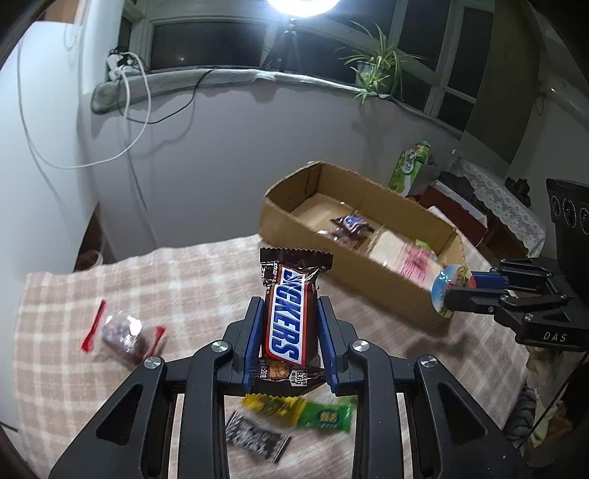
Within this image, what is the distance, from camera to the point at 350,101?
0.583 metres

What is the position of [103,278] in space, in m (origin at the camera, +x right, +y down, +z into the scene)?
(-0.213, 0.038, 0.191)

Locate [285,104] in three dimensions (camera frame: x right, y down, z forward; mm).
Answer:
(-14, -380, 529)

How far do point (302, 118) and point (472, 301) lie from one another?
61.6 cm

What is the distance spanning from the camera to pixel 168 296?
0.200 meters

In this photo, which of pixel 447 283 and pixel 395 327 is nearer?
pixel 447 283

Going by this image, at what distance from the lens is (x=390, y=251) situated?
24.6cm

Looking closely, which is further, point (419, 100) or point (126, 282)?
point (419, 100)

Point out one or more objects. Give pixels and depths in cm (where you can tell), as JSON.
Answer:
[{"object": "red-edged clear packet", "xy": [123, 334]}, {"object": "green carton", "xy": [411, 166], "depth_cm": 79.0}, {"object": "yellow packet", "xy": [272, 404], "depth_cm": 14.1}, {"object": "black packet", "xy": [256, 440]}, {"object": "green packet", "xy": [326, 416], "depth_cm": 14.1}]

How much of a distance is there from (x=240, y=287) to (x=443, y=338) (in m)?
0.250

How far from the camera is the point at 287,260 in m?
0.128

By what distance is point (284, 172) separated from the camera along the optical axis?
67.9 cm

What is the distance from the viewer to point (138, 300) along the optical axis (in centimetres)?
18.9

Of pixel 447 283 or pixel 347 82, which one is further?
pixel 347 82

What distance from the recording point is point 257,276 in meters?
0.244

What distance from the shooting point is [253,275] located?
24.4 cm

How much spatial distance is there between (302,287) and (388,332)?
0.160 m

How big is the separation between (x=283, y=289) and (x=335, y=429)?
0.454 feet
